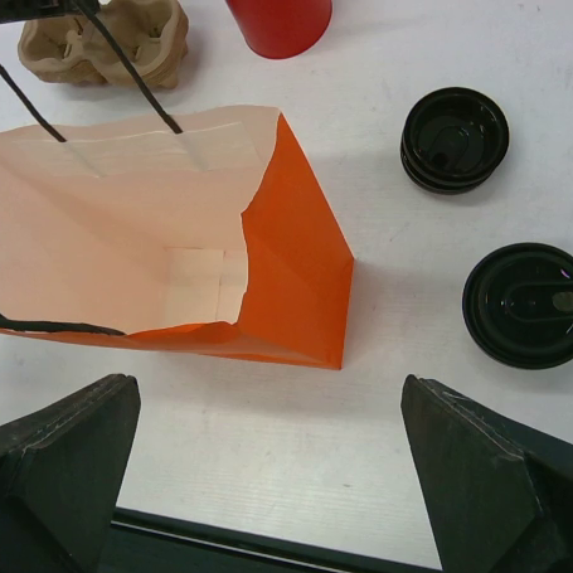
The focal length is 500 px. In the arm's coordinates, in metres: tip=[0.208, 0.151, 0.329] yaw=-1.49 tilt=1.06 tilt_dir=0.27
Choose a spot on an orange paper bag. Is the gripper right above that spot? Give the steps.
Orange paper bag: at (195, 239)
Where the gripper would land: (374, 376)
Offset right in the picture ≈ -0.165 m
Offset up in the picture ≈ 0.132 m
Picture right, in the arm's axes = (cos(yaw), sin(yaw)) = (cos(-1.49), sin(-1.49)) = (0.081, -0.997)
Picture up, in the arm's axes = (-sin(yaw), cos(yaw)) = (0.997, 0.081)
Move = offset right × picture right + offset up × picture up = -0.165 × (0.081, -0.997) + 0.132 × (0.997, 0.081) = (0.118, 0.175) m
Goal = tip + move = (0.208, 0.151) + (0.118, 0.175) = (0.326, 0.326) m
Distance to move = √(0.118² + 0.175²) = 0.211 m
Lined up (within 0.02 m)? 0.211 ≥ 0.02, so no
